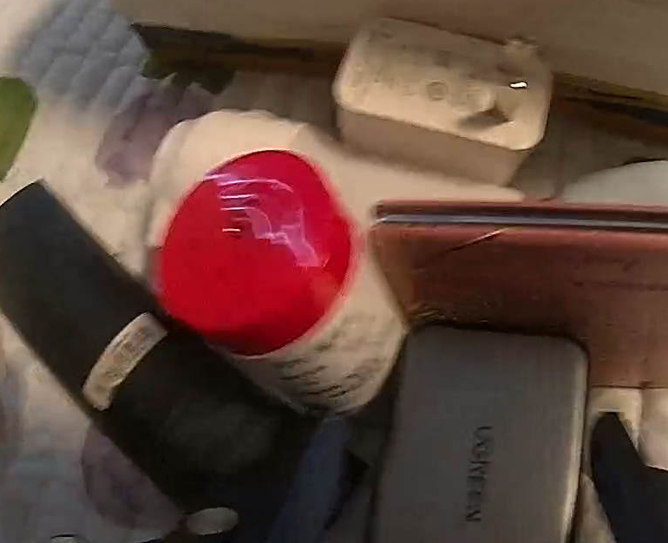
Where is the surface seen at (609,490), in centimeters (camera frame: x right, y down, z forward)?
(5.0, 4.2, 8.4)

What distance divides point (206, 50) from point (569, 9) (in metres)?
0.12

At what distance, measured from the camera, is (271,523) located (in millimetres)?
78

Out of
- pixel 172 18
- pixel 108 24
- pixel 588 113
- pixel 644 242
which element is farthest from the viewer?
pixel 108 24

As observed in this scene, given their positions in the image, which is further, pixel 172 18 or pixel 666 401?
pixel 172 18

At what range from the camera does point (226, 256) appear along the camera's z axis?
0.08m

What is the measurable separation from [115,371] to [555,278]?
11.1cm

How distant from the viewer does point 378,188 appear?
124 millimetres

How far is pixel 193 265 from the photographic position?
84 mm

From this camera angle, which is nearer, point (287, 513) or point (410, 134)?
point (287, 513)

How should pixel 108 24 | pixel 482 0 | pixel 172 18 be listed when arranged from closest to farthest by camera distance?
pixel 482 0
pixel 172 18
pixel 108 24

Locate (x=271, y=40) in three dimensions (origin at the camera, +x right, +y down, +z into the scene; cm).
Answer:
(-2.1, -6.7, 14.8)

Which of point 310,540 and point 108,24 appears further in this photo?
point 108,24

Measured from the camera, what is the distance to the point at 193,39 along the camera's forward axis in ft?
0.53

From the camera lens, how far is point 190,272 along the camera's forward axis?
0.274 ft

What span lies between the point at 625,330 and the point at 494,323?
0.092 feet

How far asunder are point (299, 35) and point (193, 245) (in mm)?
83

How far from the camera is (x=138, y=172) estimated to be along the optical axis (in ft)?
0.57

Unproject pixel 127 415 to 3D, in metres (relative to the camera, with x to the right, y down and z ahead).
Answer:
(-0.056, 0.036, 0.130)

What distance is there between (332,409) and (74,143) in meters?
0.14

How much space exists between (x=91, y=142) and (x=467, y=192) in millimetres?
141

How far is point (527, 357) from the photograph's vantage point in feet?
0.34

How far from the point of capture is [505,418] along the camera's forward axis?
0.326 ft
